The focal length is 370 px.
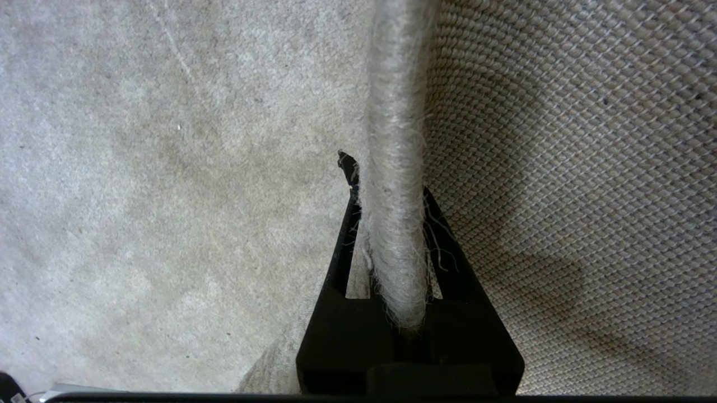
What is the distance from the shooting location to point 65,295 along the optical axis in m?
0.496

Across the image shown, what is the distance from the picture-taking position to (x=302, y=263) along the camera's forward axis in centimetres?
31.4

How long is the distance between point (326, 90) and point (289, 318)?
22.4 cm

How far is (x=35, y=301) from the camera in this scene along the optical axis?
54.0cm

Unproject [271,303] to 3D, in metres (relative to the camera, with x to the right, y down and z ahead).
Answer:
(-0.079, 0.095, 0.354)

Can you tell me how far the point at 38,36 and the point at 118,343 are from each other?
399 mm

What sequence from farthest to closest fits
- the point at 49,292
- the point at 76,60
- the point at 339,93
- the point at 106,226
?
the point at 49,292 > the point at 106,226 > the point at 76,60 > the point at 339,93

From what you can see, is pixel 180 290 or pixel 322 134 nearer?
pixel 322 134

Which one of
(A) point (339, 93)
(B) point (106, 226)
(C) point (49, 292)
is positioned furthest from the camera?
(C) point (49, 292)

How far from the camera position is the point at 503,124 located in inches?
6.07

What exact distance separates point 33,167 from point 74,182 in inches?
2.21

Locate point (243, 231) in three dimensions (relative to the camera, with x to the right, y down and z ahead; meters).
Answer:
(-0.096, 0.023, 0.321)

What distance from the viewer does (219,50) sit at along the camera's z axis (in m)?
0.248

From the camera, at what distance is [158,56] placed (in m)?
0.268

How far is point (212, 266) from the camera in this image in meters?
0.358

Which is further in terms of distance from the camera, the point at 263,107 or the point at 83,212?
the point at 83,212

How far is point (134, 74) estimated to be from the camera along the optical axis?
0.929 feet

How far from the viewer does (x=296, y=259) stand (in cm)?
31.4

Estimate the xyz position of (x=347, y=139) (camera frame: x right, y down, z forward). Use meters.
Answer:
(-0.005, -0.044, 0.246)

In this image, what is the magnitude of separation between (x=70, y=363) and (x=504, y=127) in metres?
0.757

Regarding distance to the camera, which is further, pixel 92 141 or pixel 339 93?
pixel 92 141

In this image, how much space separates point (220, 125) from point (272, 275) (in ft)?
0.459

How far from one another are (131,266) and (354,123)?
324 mm
